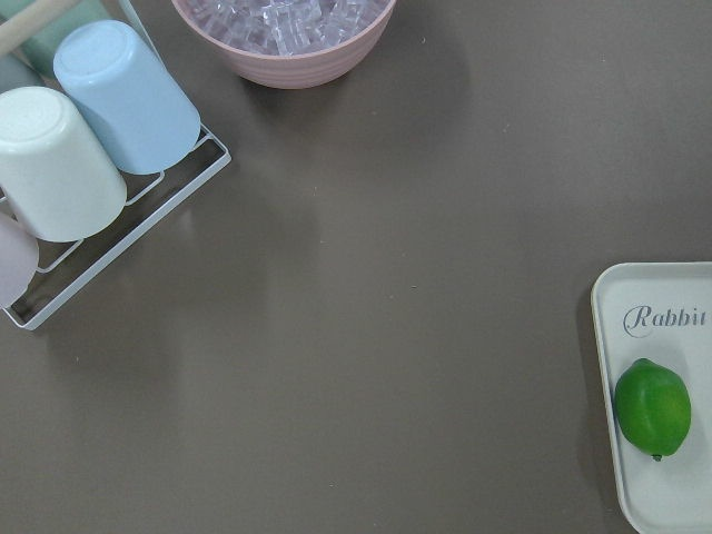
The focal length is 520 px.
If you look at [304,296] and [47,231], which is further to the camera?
[304,296]

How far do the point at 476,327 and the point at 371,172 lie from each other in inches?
6.57

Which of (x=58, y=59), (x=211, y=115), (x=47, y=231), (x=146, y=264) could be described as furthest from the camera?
(x=211, y=115)

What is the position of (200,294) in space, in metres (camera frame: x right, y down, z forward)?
(-0.131, 0.020, 0.437)

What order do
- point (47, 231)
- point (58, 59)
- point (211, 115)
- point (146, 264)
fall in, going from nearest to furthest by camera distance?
1. point (58, 59)
2. point (47, 231)
3. point (146, 264)
4. point (211, 115)

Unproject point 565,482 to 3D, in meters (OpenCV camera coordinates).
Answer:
(0.163, 0.165, 0.402)

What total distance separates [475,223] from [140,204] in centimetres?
29.6

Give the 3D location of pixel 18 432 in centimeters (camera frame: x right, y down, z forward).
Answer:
(-26.5, 12.7, 40.3)

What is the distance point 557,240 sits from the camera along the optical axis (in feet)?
1.499

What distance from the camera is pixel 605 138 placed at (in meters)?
0.487

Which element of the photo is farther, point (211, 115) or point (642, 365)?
point (211, 115)

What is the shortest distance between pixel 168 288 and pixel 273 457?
16.5cm

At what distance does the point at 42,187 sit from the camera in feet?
1.064

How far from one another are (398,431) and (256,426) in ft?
0.369

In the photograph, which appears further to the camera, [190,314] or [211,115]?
[211,115]

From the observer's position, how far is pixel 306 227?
1.495ft

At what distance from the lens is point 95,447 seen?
0.401 m

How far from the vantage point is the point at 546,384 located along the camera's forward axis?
422mm

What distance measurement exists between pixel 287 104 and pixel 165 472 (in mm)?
336

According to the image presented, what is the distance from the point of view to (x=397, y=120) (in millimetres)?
487

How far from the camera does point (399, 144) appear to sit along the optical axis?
48.0cm

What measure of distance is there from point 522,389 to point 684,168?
26.3 cm

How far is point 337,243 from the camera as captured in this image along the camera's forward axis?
0.452m
